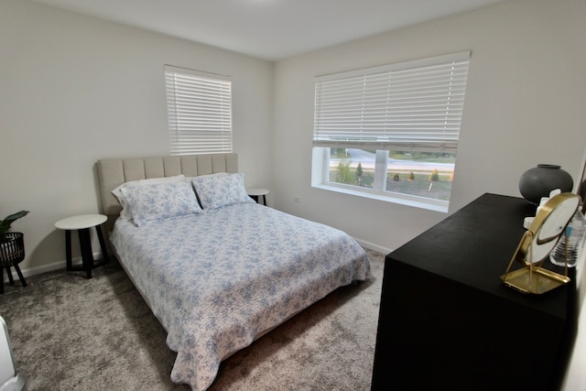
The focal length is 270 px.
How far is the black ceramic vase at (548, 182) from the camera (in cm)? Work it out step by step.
Edge pixels: (519, 192), (568, 172)
Actual span ≈ 29.0 cm
Apparent span = sqrt((568 - 519)^2 + (192 - 172)^2) = 53 px
Depth = focal length * actual span / apparent span = 270 * 29.0 / 53 = 147.7 cm
